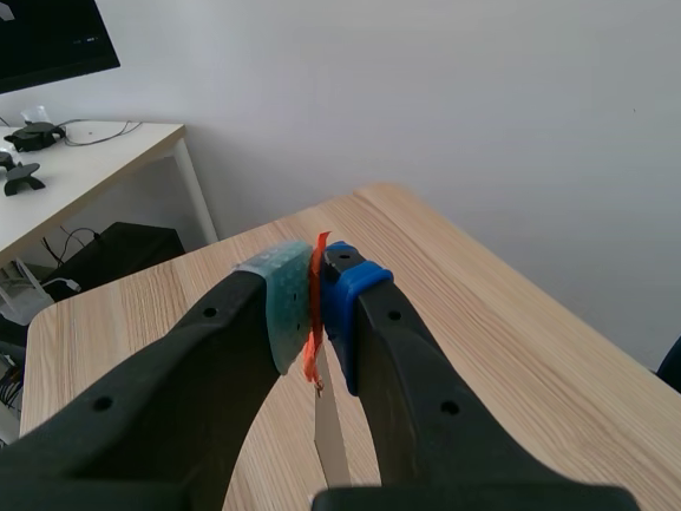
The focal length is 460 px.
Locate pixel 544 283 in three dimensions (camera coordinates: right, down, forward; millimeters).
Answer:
(494, 69, 1095)

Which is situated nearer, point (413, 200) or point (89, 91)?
point (413, 200)

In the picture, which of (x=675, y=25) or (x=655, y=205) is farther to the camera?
(x=655, y=205)

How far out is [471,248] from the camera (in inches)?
26.36

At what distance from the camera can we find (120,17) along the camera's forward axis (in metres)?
1.139

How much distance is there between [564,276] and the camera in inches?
41.69

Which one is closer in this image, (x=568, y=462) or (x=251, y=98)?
(x=568, y=462)

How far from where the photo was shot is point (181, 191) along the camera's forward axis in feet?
4.548

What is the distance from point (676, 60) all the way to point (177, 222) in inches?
52.30

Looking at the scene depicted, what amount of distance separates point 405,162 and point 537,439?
0.743 metres

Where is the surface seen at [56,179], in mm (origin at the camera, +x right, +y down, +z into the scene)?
(-656, -175, 1080)

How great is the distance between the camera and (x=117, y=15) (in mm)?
1142

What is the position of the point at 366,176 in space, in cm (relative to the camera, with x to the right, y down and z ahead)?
(6.4, -19.4, 113.4)

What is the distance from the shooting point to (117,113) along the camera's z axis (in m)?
1.332

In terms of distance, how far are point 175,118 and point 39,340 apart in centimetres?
79.8

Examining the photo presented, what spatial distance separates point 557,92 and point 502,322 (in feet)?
1.714

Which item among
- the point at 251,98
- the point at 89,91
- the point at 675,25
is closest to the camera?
the point at 675,25

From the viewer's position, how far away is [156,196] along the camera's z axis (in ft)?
4.726

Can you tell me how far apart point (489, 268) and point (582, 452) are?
27.4 cm

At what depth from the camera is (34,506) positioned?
4.5cm

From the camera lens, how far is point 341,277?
0.344 feet

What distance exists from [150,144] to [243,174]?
0.825 feet

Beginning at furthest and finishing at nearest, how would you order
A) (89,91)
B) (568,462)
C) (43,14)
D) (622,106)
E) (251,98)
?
(89,91), (251,98), (43,14), (622,106), (568,462)
